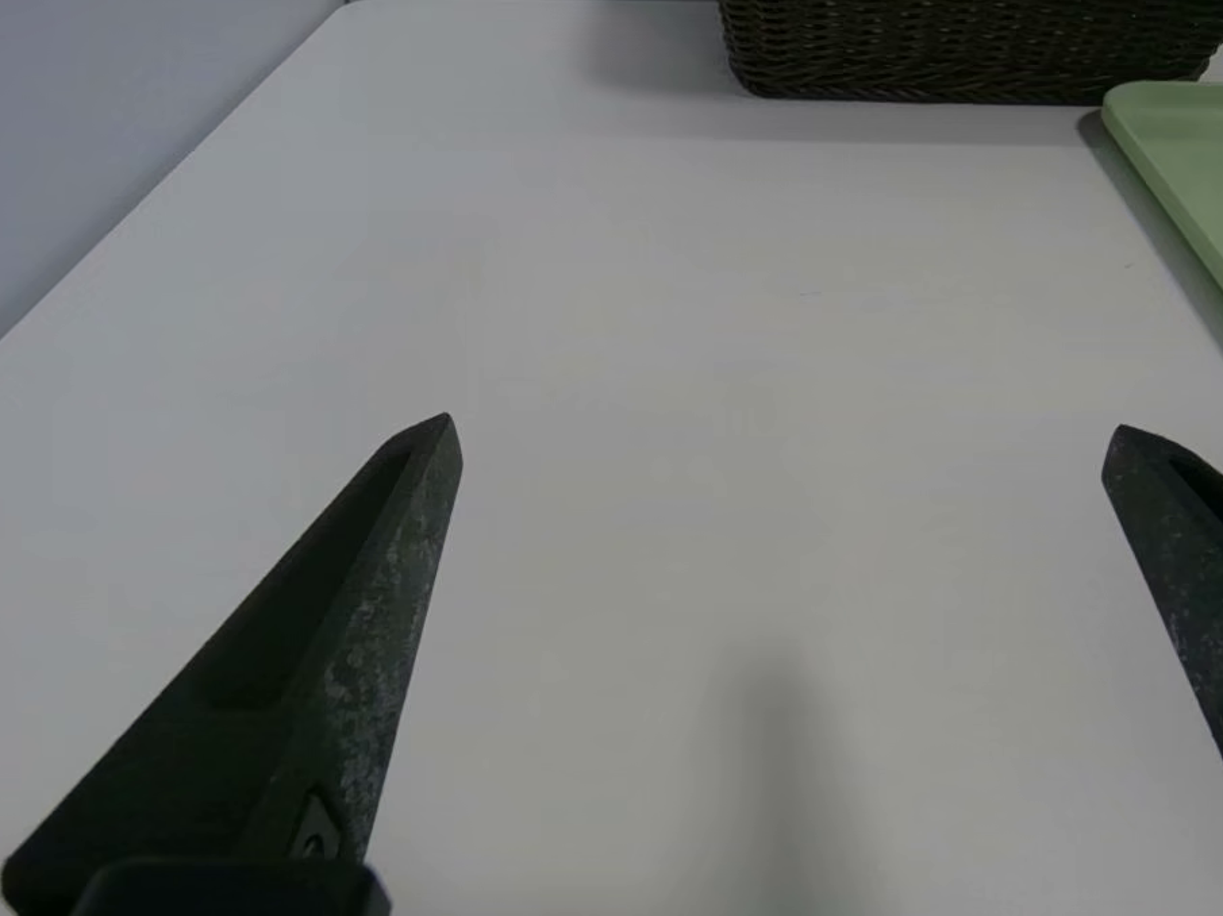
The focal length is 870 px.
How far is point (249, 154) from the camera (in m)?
0.397
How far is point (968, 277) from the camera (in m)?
0.323
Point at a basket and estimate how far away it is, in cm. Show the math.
Pixel: (926, 41)
Edges: (726, 41), (1222, 41)
Span in the image = 1222 − 726 = 496 px
Physical span ≈ 23.5 cm
Depth = focal length × physical span ÷ span in the image = 870 × 23.5 ÷ 496 = 41.2 cm
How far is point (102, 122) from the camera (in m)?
0.355
